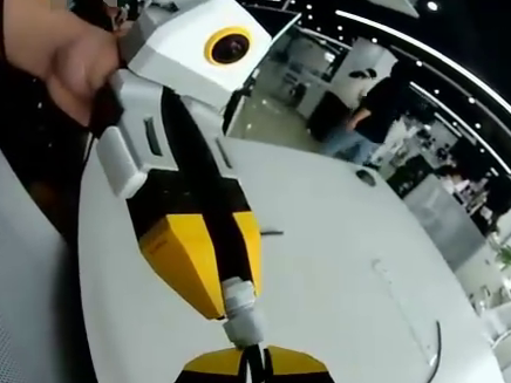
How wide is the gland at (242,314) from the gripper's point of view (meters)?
0.015 m

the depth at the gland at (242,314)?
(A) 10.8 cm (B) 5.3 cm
A

